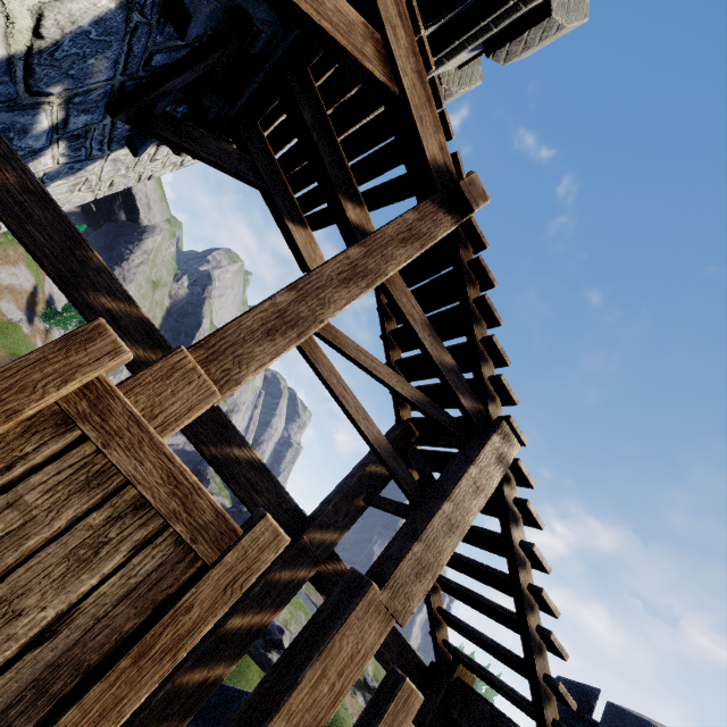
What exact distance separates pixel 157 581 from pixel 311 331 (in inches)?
63.4

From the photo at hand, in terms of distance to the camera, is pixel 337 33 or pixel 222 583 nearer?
pixel 222 583

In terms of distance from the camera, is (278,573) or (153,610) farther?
(278,573)

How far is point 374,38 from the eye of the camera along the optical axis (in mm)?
2855

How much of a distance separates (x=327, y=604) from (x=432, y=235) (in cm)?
300

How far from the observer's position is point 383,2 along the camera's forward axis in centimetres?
281

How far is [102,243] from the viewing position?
7569cm

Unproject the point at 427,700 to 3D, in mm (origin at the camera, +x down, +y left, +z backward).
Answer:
(3938, -750, -4250)

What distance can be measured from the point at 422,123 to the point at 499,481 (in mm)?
3204

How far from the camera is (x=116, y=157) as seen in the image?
536 centimetres

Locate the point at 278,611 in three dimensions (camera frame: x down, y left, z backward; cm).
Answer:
(238, 81, -348)

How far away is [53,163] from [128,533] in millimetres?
5478

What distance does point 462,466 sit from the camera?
3.09m

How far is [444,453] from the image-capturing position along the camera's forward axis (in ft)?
13.4

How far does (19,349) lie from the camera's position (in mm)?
49656

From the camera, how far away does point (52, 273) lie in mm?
2842

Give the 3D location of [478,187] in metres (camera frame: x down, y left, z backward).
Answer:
(-1.64, -1.07, -3.39)

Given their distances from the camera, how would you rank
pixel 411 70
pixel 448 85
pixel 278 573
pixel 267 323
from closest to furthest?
pixel 267 323
pixel 411 70
pixel 278 573
pixel 448 85

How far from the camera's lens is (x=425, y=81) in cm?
316

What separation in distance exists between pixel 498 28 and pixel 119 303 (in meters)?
8.44

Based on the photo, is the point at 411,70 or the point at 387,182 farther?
the point at 387,182

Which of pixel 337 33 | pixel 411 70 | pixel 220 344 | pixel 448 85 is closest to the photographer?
pixel 220 344

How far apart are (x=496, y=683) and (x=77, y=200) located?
365 inches
